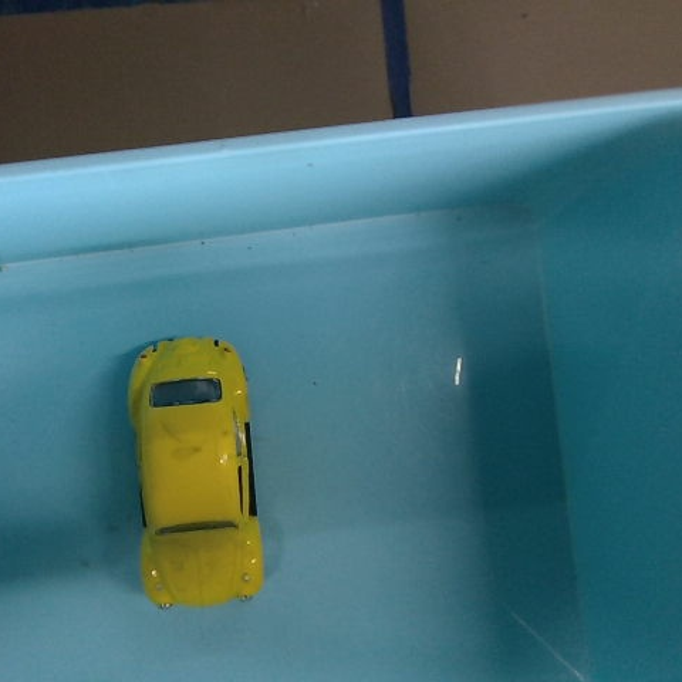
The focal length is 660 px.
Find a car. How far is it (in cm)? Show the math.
Location: (188, 382)
Edge pixels: (184, 339), (205, 605)
Apparent size = √((205 − 184)² + (605 − 339)²) = 267 px
Physical size ≈ 10.3 cm
Distance = focal length × physical size / apparent size = 660 × 10.3 / 267 = 25.5 cm
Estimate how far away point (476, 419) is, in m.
0.288
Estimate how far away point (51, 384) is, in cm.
27.7
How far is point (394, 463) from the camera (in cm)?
28.6
